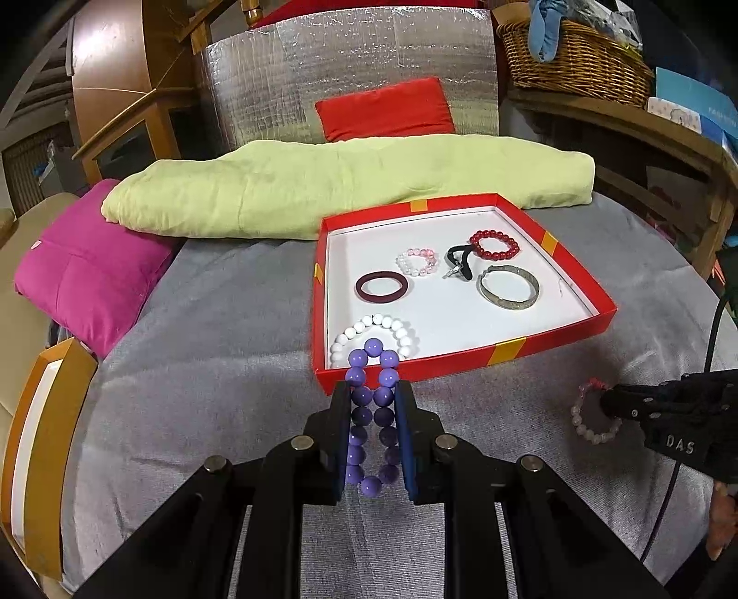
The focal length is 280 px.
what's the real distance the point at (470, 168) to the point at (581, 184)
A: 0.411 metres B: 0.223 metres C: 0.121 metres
B: 0.223 metres
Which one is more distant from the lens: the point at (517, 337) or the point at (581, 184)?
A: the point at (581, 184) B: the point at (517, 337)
A: the point at (581, 184)
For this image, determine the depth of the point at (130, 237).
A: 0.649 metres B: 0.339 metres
B: 0.339 metres
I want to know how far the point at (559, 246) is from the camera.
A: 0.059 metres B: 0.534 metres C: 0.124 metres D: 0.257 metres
D: 0.257 metres
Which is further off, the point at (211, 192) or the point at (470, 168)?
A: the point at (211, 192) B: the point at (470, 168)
B: the point at (470, 168)
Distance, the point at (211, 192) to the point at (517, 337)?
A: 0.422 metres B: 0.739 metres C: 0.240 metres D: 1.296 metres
A: 0.422 metres
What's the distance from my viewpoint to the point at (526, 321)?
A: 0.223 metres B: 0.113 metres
A: 0.223 metres
